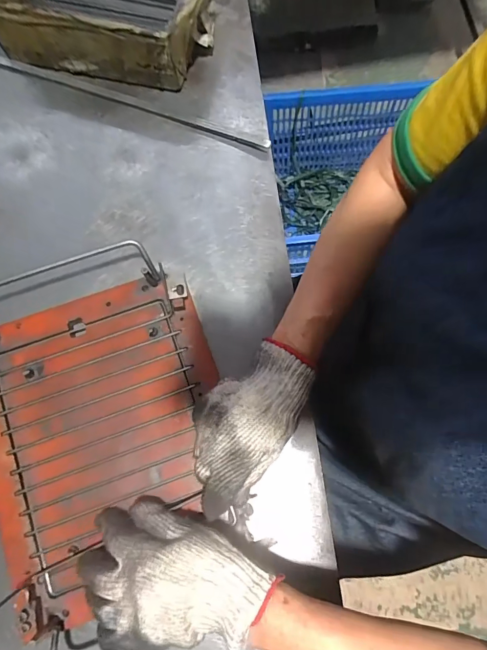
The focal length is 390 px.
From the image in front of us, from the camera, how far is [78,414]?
1.318ft

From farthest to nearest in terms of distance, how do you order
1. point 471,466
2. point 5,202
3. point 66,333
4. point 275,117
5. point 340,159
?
point 340,159 > point 275,117 > point 5,202 > point 66,333 > point 471,466

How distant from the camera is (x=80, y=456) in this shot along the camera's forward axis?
39.0cm

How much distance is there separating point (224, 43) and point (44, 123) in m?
0.248

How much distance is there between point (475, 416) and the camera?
0.711ft

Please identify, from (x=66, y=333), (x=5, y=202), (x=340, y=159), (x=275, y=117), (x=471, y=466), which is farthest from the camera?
(x=340, y=159)

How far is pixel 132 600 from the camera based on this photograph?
282 millimetres

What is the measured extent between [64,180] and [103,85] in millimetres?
138

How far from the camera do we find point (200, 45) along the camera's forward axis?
522 millimetres

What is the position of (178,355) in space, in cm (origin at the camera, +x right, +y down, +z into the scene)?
(-6.6, 3.5, 41.4)

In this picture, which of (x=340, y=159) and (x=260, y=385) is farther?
(x=340, y=159)

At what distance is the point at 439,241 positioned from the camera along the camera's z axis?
24.9 centimetres

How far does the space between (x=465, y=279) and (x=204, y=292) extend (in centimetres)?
28.2

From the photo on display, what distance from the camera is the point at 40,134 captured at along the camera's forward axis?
0.519 m

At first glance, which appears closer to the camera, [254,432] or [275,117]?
[254,432]

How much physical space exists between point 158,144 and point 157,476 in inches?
15.29

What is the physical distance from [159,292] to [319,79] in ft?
4.282

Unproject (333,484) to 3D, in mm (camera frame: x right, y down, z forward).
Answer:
(114, 201, 463)

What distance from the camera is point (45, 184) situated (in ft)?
1.632

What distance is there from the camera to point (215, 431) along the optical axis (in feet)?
1.015

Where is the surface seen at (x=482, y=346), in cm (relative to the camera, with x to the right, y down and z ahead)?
(13.8, 1.3, 21.4)
